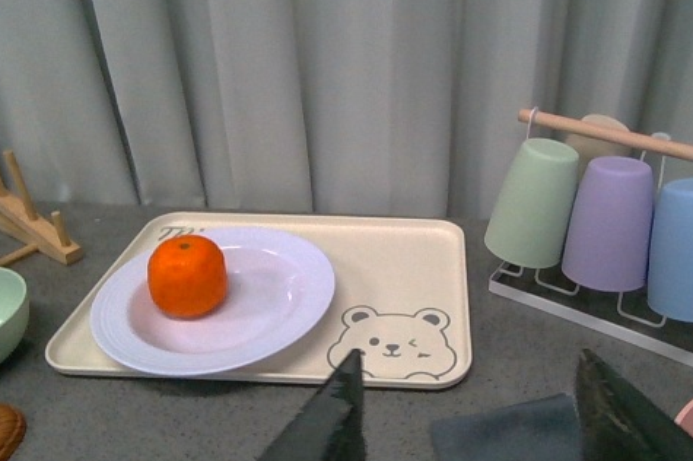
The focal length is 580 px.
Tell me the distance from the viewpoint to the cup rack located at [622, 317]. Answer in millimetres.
564 mm
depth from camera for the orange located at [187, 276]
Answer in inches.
20.8 in
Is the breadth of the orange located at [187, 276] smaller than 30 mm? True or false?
False
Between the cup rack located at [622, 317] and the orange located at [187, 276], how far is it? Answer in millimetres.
413 mm
